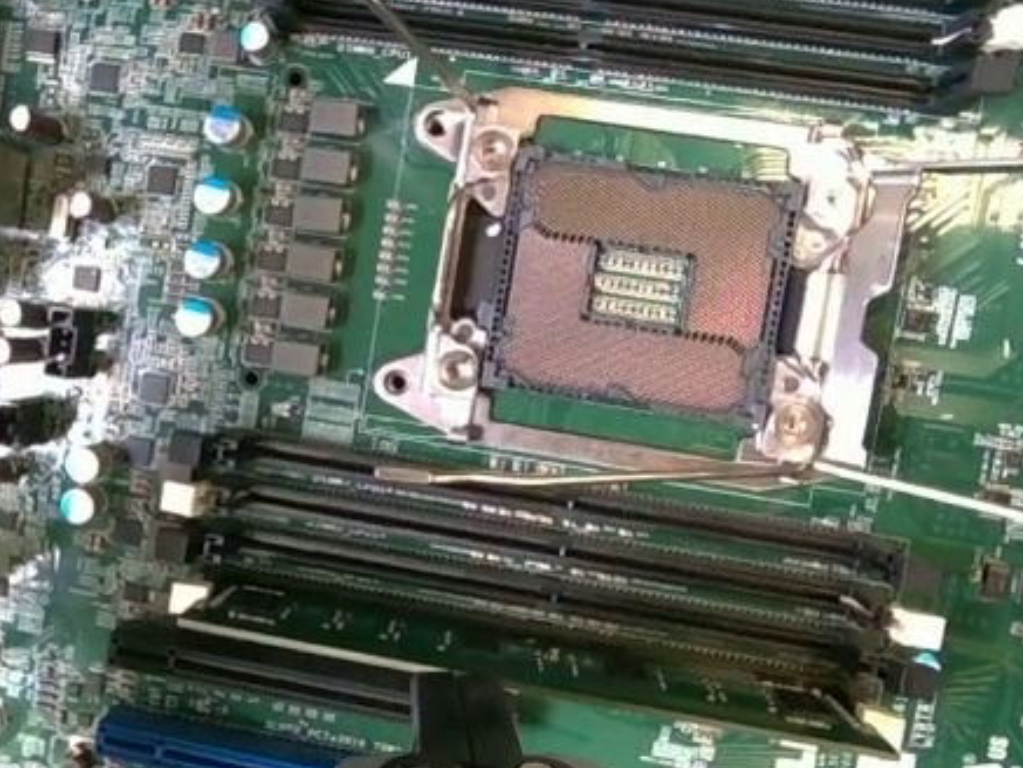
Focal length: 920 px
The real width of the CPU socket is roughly 5.8 cm.
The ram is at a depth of 19.2 cm.
